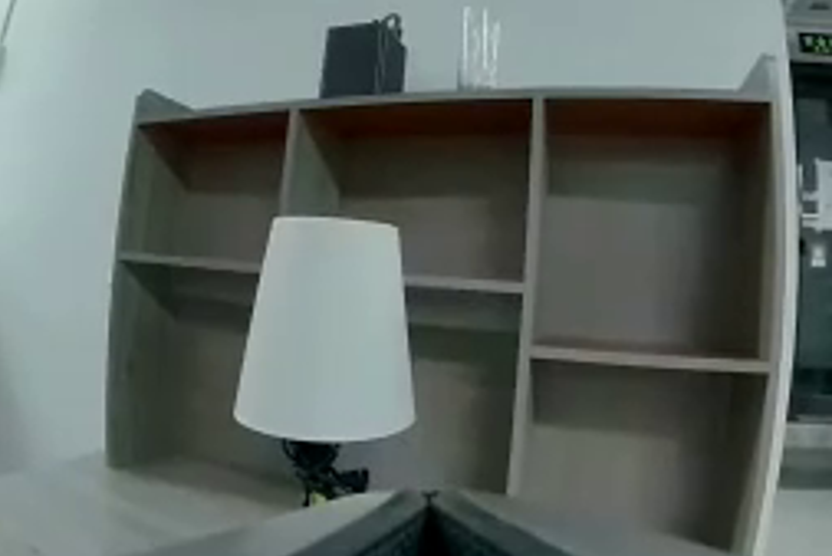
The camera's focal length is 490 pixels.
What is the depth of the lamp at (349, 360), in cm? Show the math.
True span ≈ 12.9 cm
Edge pixels: (244, 360), (409, 360)
Span in the image = 409 - 244 = 165 px
Distance from the camera = focal length × true span / span in the image = 490 × 12.9 / 165 = 38.3 cm
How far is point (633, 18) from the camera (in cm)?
61.8
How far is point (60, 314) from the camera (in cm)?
93.8
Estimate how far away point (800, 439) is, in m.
2.409
